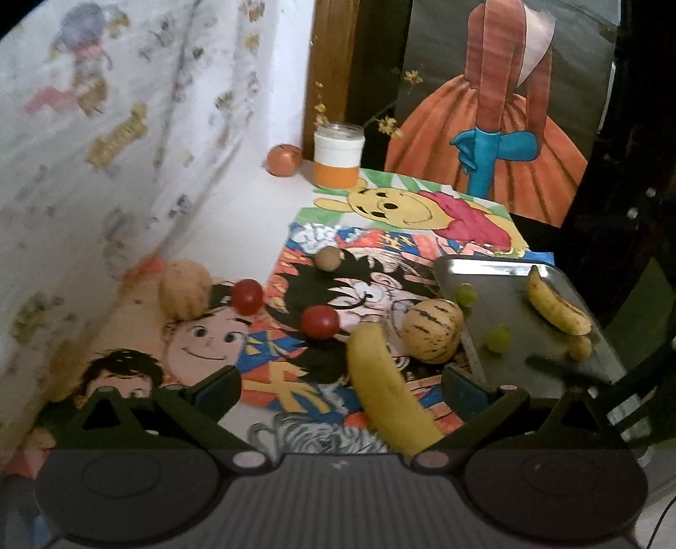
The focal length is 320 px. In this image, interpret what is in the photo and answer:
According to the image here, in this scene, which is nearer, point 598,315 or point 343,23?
point 343,23

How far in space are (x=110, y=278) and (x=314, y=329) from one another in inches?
7.11

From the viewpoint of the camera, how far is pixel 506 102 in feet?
2.043

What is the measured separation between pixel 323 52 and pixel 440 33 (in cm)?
34.8

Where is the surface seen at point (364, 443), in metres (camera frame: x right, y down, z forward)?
(0.016, 0.102, 0.197)

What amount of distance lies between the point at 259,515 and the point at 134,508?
2.3cm

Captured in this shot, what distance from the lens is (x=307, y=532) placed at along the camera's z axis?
0.121 feet

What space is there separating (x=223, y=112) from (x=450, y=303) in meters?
0.324

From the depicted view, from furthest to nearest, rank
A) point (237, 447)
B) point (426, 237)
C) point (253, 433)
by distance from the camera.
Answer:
point (426, 237), point (253, 433), point (237, 447)

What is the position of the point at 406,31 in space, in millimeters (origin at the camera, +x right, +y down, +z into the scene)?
(159, -637, 553)

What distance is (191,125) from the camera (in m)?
0.277

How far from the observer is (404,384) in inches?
7.98

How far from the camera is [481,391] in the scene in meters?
0.107

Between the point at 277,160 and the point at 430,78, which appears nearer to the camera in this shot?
the point at 277,160

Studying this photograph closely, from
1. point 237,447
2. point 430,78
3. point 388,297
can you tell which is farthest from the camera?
point 430,78

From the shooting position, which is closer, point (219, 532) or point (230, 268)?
point (219, 532)

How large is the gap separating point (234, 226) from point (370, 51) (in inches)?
23.14

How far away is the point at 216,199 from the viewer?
0.419 metres

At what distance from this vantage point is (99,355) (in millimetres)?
206

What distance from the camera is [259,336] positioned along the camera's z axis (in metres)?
0.260

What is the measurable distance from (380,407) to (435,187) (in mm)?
503

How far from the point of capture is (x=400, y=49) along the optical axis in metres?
0.586

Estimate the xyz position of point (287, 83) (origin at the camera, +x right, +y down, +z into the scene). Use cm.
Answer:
(-10.3, -40.3, 50.0)
